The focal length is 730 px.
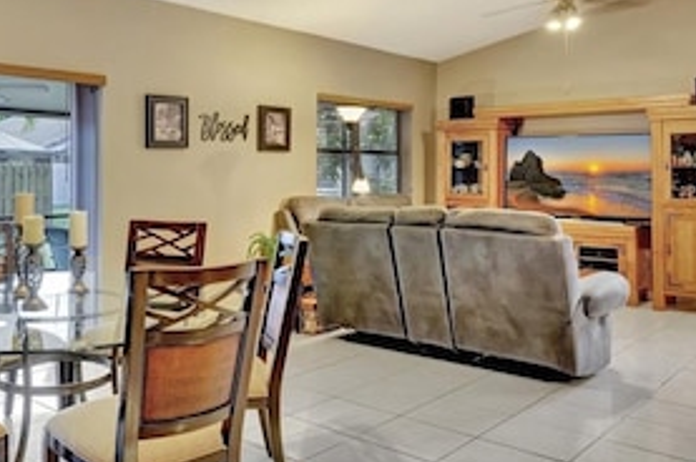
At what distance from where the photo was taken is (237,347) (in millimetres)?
2283

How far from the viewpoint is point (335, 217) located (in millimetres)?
5263

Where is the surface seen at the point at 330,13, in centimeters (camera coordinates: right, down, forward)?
(-18, -195, 638)

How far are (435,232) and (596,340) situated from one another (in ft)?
3.71

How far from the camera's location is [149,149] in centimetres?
537

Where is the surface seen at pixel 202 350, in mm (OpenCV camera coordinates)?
(-441, 346, 2168)

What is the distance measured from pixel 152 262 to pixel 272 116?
9.14ft

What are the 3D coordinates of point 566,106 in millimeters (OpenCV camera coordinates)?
(2175, -1311, 7802)

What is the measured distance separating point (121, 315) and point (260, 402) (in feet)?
2.04

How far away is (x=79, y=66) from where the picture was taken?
481 centimetres

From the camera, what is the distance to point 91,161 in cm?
498

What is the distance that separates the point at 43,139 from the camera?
192 inches

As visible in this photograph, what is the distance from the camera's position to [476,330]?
482 centimetres

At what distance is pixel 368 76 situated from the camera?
771 centimetres

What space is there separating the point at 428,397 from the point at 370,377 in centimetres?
45

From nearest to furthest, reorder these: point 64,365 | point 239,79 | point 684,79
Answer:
point 64,365 → point 239,79 → point 684,79

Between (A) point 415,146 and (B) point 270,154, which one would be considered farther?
(A) point 415,146

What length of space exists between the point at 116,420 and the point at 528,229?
2845 millimetres

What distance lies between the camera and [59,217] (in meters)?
5.01

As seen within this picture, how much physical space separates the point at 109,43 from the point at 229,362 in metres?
3.53

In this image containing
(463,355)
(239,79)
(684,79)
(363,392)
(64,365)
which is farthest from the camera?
(684,79)

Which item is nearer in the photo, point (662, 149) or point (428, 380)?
point (428, 380)

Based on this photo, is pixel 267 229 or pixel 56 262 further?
pixel 267 229
